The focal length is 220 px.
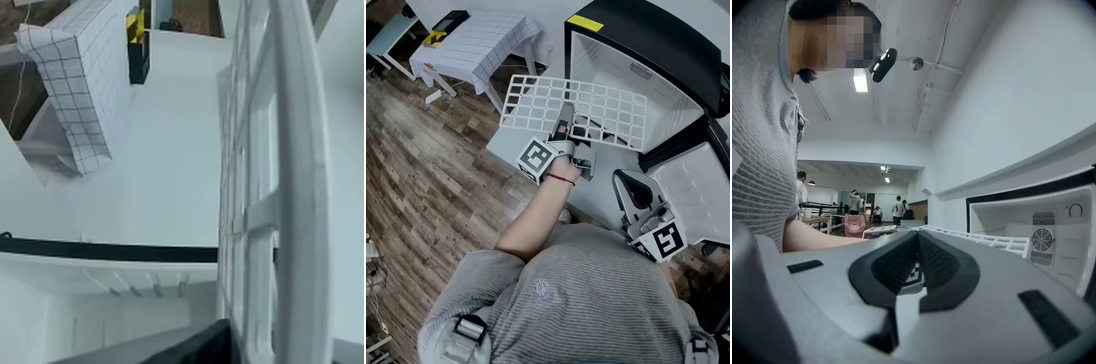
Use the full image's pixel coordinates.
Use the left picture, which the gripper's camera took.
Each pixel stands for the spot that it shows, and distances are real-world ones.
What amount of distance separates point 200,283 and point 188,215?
67.3cm

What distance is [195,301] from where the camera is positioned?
407 millimetres

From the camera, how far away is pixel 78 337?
36.7cm

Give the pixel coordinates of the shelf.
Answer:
(276, 130)

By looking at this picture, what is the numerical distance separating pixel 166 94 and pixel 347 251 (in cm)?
145.6

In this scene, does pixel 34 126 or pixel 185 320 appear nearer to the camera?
pixel 185 320

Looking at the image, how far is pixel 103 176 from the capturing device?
3.607ft

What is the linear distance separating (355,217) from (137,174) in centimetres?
116.9

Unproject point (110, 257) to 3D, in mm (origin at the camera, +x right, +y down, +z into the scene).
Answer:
(-89, 89, 261)

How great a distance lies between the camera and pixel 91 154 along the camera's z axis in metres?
1.06

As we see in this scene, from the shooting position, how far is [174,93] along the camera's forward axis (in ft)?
5.04

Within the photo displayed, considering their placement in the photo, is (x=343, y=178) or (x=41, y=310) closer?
(x=41, y=310)

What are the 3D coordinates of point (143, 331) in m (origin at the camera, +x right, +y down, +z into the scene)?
(-0.086, 0.281, 0.375)

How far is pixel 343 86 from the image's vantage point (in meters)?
1.79

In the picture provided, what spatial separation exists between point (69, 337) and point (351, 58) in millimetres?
2586

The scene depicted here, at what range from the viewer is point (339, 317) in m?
0.66

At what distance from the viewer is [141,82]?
1.34 metres

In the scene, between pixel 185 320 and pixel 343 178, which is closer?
pixel 185 320
